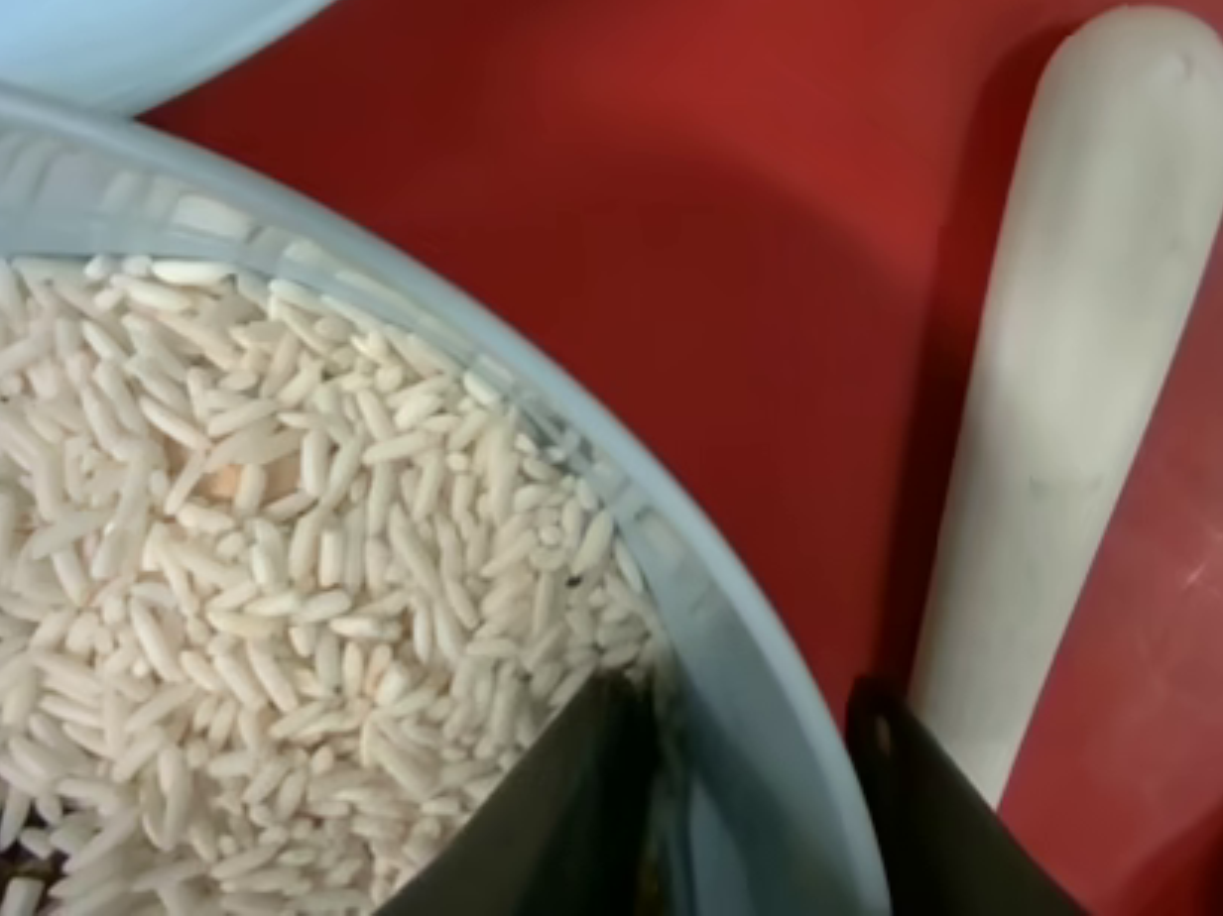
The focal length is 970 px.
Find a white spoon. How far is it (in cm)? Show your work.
Position in the image: (1084, 382)
Edges: (970, 371), (1146, 428)
Apparent span = sqrt((1146 - 970)^2 + (428 - 371)^2) = 185 px
Physical span ≈ 2.0 cm
Distance = focal length * physical span / apparent span = 970 * 2.0 / 185 = 10.5 cm
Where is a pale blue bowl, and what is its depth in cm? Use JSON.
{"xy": [778, 736], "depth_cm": 7.3}
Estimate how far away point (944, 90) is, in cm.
9.8
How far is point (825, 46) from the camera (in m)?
0.10
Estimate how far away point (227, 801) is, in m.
0.08
